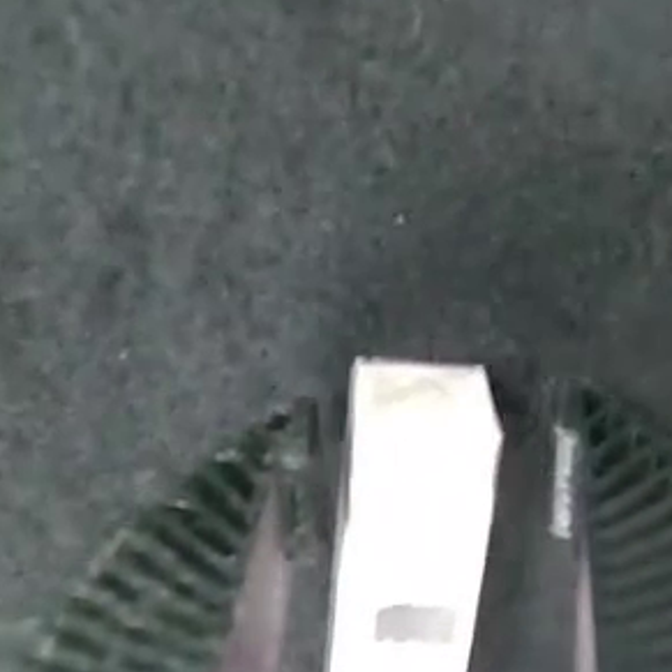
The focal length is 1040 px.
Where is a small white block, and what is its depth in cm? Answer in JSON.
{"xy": [409, 629], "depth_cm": 12.6}
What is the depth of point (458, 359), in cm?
12.3
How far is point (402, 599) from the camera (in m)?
0.124
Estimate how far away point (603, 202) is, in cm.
11.6
